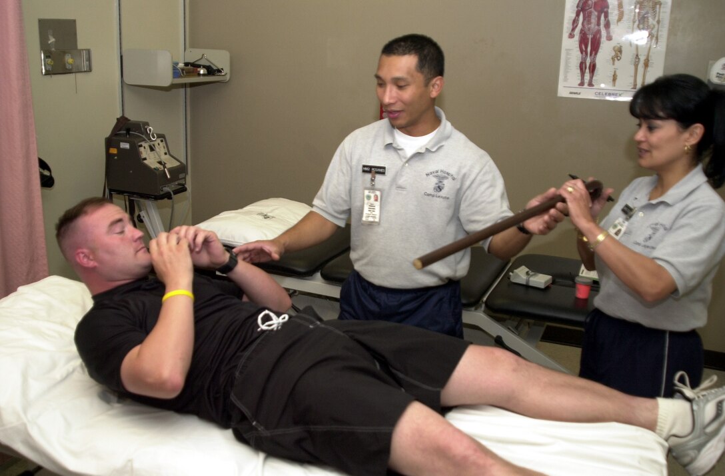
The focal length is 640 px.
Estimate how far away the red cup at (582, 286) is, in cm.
244.3
